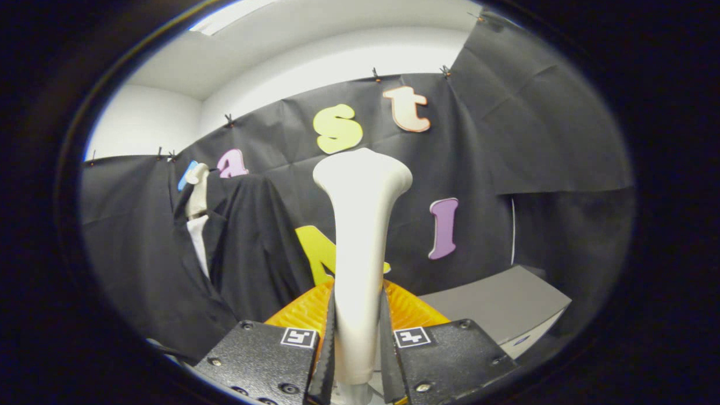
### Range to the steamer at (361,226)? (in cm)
13.0 centimeters.

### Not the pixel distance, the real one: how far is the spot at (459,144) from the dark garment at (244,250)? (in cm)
81.9 centimeters.

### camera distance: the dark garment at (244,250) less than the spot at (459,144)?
Yes.

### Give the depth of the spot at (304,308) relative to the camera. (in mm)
92 millimeters.

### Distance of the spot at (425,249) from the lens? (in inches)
27.6 inches.

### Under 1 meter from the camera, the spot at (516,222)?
Yes.

